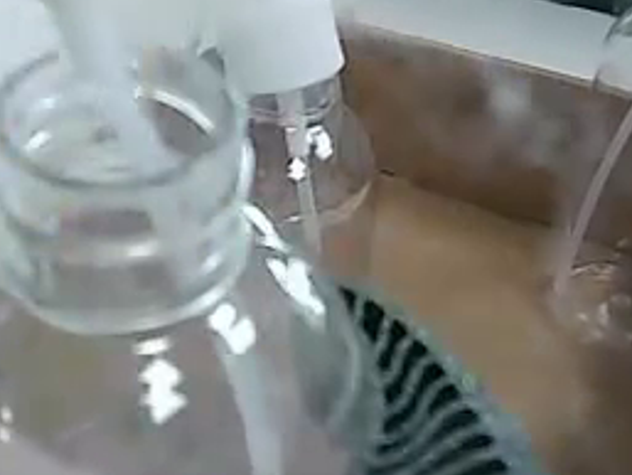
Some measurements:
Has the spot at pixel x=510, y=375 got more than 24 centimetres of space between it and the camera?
Yes.
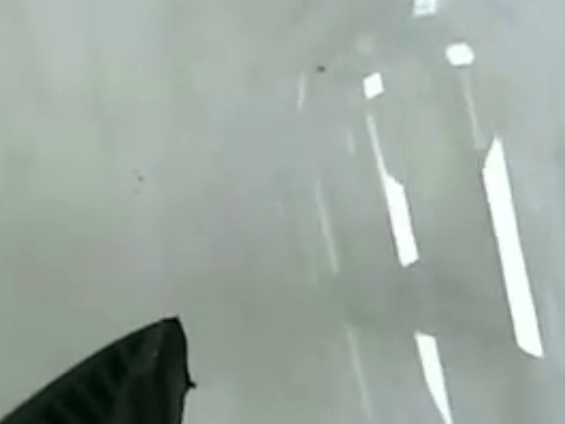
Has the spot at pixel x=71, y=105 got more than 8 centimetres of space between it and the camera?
Yes.
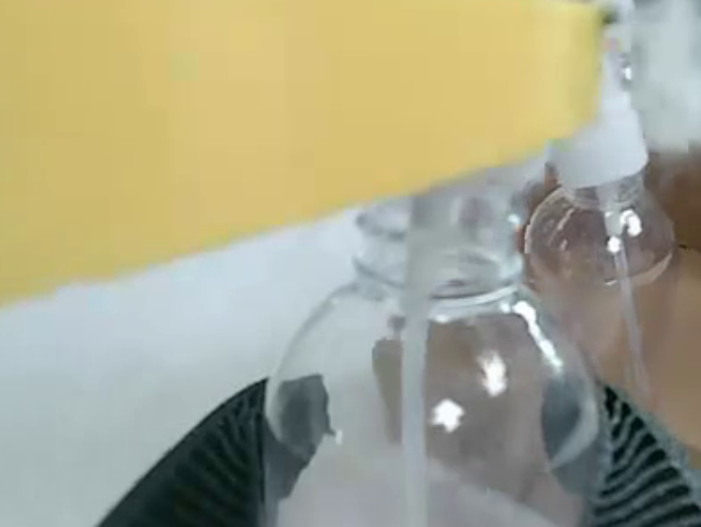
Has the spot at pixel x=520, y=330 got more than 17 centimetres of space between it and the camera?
No.
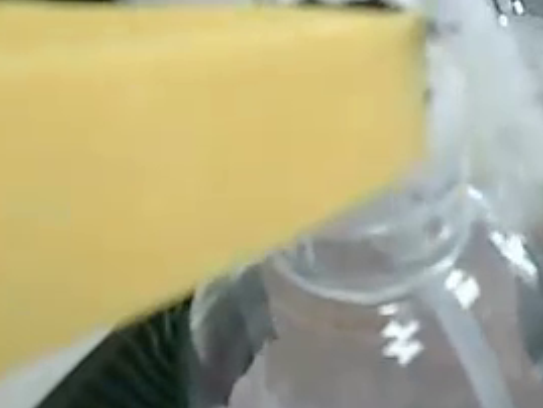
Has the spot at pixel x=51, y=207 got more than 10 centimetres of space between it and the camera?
No.
